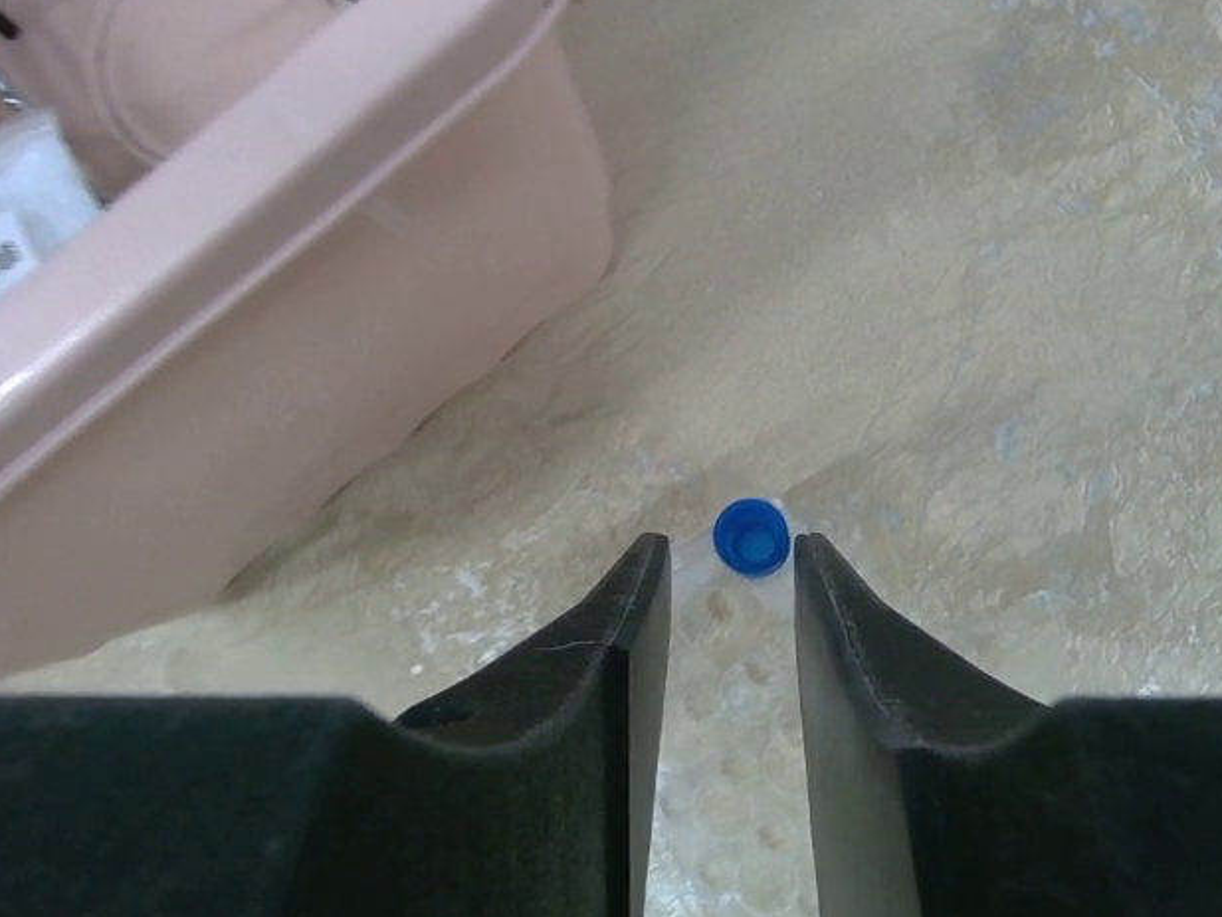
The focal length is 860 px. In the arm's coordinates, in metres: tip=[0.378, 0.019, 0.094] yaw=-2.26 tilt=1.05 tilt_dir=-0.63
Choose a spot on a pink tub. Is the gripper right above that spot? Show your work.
Pink tub: at (34, 424)
Going straight down, the gripper lands at: (766, 566)
Error right in the picture ~ -0.076 m
Error up in the picture ~ 0.012 m
Picture right, in the arm's axes = (cos(yaw), sin(yaw)) = (cos(-2.26), sin(-2.26)) = (-0.636, -0.772)
Picture up, in the arm's axes = (-sin(yaw), cos(yaw)) = (0.772, -0.636)
Move = error right * picture right + error up * picture up = -0.076 * (-0.636, -0.772) + 0.012 * (0.772, -0.636) = (0.058, 0.051) m
Goal = tip + move = (0.378, 0.019) + (0.058, 0.051) = (0.436, 0.070) m
Length of the move = sqrt(0.058**2 + 0.051**2) = 0.077 m
Lined up (within 0.02 m)? 0.077 >= 0.02, so no
